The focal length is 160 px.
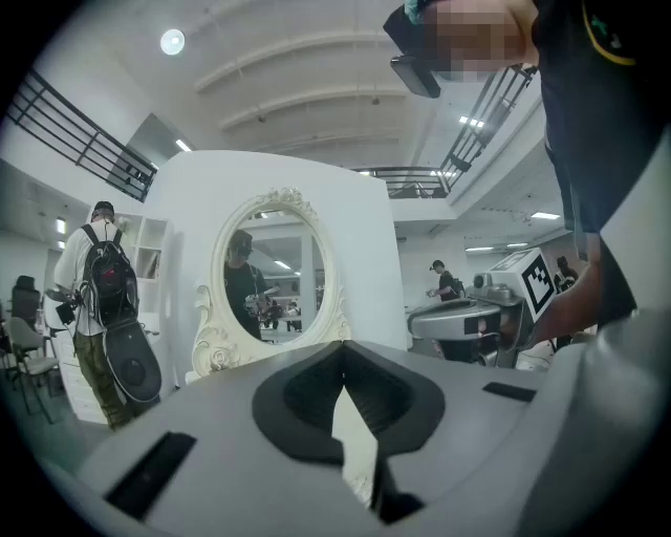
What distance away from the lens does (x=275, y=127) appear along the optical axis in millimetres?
3551

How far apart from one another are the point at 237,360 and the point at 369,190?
4.341ft

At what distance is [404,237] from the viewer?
385.7 cm

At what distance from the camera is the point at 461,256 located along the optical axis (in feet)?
12.627

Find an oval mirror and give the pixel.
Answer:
(271, 275)

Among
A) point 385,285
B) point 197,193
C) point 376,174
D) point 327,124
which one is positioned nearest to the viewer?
point 385,285

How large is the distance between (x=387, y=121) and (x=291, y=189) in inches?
206.65

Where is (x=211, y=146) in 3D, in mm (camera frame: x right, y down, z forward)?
(-3781, -3562, 3289)

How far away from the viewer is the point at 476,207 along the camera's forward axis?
2344 mm

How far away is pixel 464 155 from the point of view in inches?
86.16

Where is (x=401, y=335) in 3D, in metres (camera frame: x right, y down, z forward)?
(0.423, 0.469, 0.974)

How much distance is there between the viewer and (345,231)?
107.5 centimetres

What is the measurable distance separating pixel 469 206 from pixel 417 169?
1452 mm

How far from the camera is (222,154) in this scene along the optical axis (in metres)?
1.403

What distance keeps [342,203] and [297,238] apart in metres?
0.549

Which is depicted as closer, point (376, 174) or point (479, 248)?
point (376, 174)

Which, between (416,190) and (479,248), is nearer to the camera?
(416,190)

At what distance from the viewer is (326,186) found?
3.856 feet
